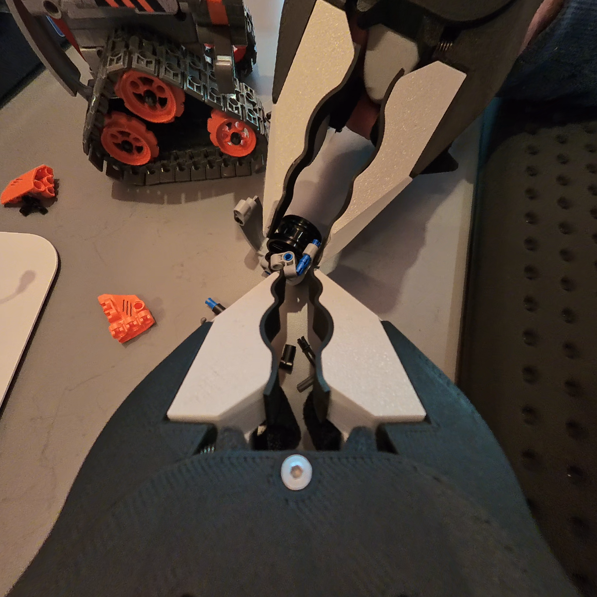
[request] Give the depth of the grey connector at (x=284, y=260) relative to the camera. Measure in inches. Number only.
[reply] 5.6
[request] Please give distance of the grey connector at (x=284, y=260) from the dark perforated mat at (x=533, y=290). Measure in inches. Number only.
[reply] 6.2
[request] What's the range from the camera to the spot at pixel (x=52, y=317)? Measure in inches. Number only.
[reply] 6.6
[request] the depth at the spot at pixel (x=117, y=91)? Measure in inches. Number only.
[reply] 6.1
